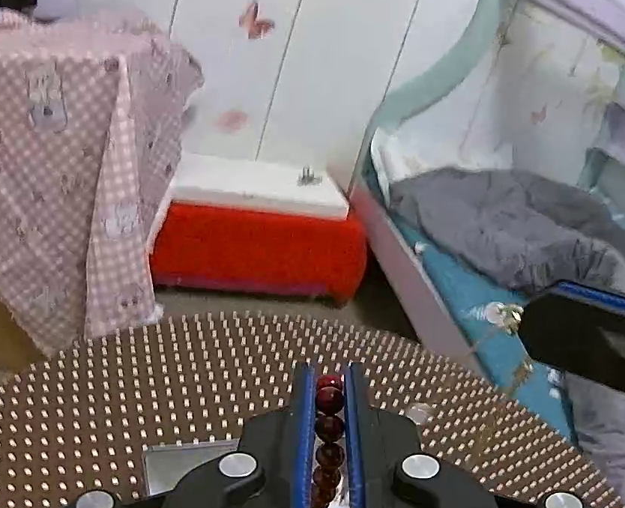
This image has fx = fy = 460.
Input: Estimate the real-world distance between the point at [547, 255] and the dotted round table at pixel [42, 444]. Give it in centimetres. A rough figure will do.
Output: The distance is about 118 cm.
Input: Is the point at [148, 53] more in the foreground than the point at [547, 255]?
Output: Yes.
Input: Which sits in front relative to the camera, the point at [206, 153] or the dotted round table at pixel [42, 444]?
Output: The dotted round table at pixel [42, 444] is nearer.
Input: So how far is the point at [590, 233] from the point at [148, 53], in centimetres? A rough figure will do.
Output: approx 144 cm
